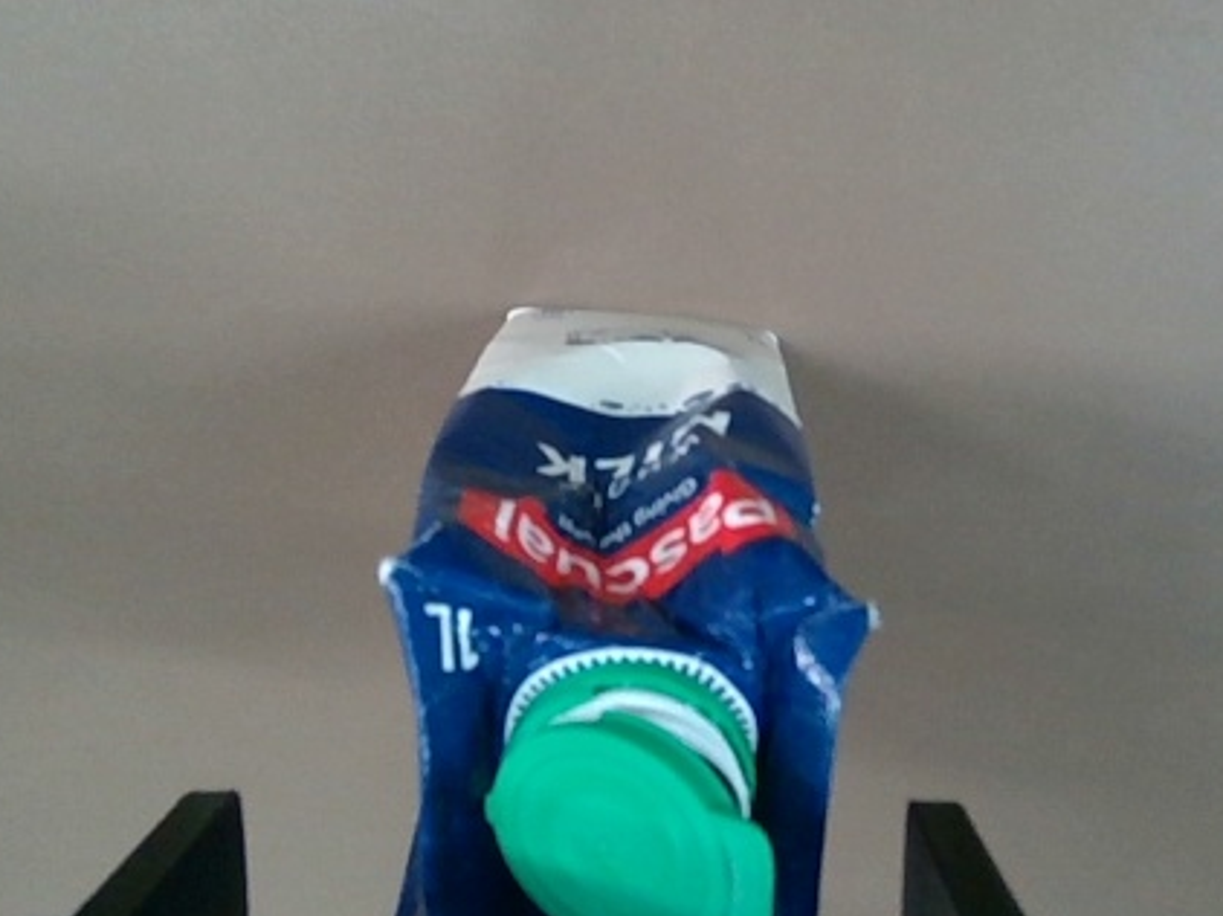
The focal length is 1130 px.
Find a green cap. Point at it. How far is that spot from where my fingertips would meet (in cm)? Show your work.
Where the fingertips would meet: pixel (585, 827), depth ≈ 16.4 cm
Green cap: pixel (615, 807), depth ≈ 12.6 cm
Ahead = object depth - fingertip depth = 12.6 - 16.4 = -3.8 cm
Right of the fingertips ≈ 0.6 cm
Down from the fingertips ≈ -1.6 cm
Total distance = sqrt(ahead^2 + right^2 + down^2) = sqrt((-3.8)^2 + 0.6^2 + (-1.6)^2) = 4.2 cm
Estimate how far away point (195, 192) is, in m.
0.31
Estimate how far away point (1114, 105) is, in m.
0.30
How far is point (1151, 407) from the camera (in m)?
0.32
